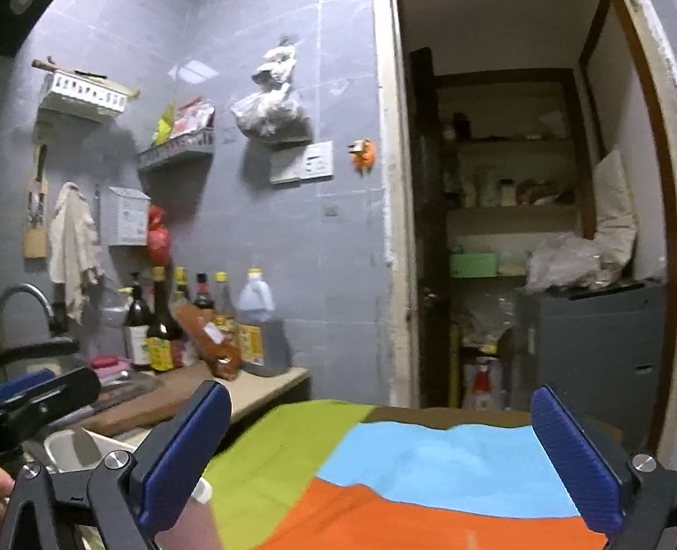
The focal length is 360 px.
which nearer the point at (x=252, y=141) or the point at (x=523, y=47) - the point at (x=252, y=141)
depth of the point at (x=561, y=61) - 59.7 inches
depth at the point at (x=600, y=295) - 35.4 inches
